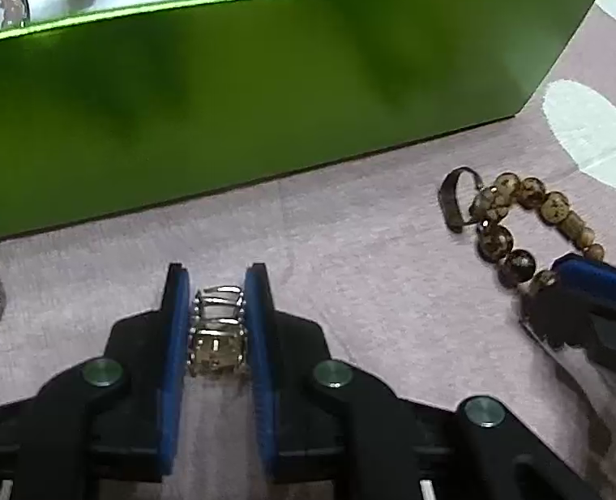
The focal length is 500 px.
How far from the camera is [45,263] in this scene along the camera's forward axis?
0.127m

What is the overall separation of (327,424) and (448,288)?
0.292 ft

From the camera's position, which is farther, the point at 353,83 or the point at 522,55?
the point at 522,55

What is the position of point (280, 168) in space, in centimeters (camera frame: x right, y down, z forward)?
(-0.9, -2.5, 15.2)

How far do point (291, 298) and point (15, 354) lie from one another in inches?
3.06

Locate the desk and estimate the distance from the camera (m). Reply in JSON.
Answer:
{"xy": [52, 292], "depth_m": 0.124}

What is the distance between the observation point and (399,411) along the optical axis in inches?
3.15

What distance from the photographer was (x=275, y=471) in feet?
0.244

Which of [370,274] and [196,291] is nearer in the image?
[196,291]

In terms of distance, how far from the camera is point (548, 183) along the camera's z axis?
191 mm

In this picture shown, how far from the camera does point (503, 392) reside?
0.477 feet

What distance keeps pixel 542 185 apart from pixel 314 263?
9.8 centimetres

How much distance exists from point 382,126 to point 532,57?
6.6cm

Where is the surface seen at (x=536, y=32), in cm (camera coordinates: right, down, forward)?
(8.1, -6.8, 14.5)

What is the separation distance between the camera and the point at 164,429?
7.6 cm

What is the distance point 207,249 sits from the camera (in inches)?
5.61

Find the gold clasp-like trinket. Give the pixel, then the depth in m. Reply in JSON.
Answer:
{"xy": [217, 332], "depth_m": 0.123}

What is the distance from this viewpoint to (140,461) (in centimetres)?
7.1

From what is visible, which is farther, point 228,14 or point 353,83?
point 353,83

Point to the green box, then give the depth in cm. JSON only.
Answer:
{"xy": [134, 115], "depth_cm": 10.2}
